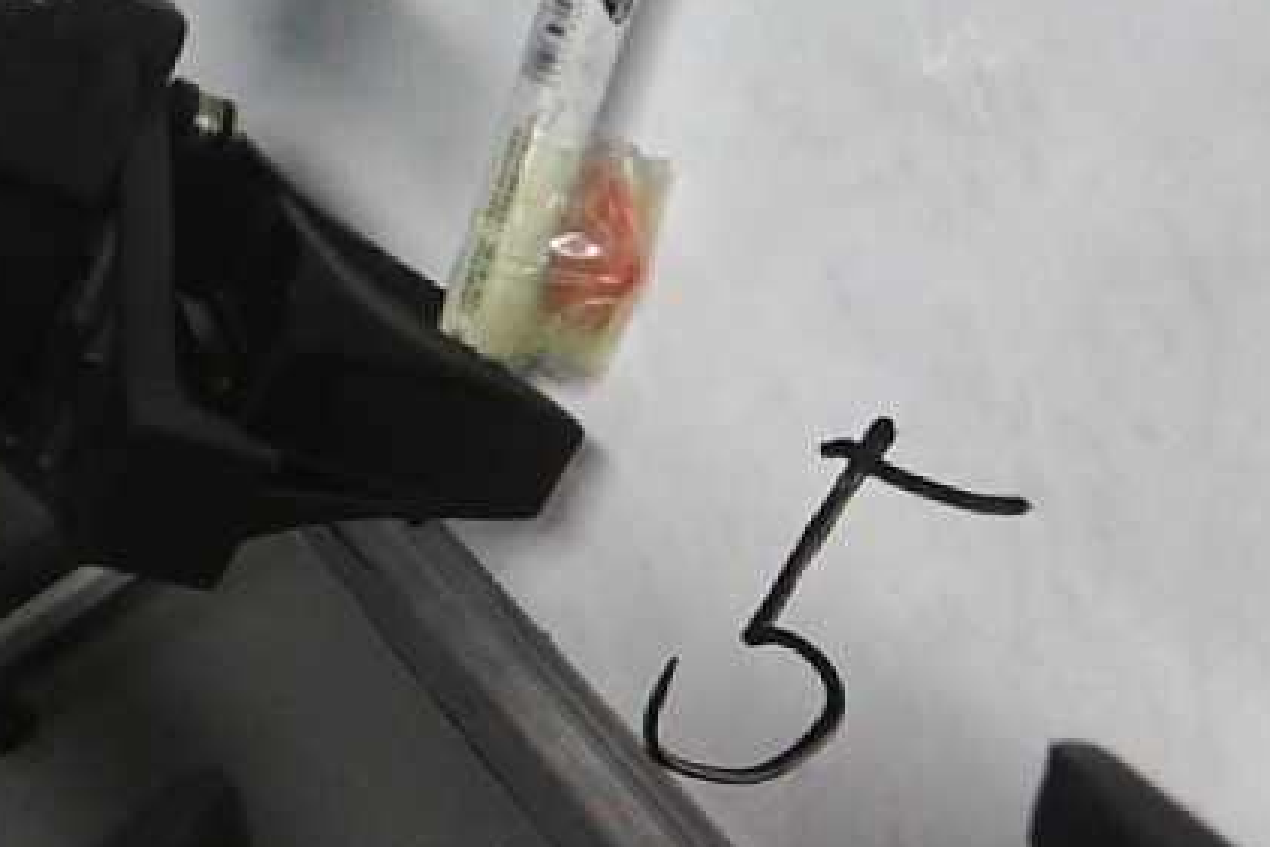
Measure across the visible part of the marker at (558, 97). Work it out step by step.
Actual size ≈ 1.5 cm
Edge pixels: (516, 84), (600, 110)
Size in pixels = √((600 - 516)² + (110 - 84)²) = 88 px
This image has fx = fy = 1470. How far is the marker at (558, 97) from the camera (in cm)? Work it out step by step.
Distance from the camera = focal length × actual size / size in pixels = 1470 × 1.5 / 88 = 25.1 cm
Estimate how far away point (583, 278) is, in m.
0.269
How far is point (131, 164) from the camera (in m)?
0.220
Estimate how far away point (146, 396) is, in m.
0.194
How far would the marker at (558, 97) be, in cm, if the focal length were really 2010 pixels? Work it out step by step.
Distance from the camera = focal length × actual size / size in pixels = 2010 × 1.5 / 88 = 34.3 cm
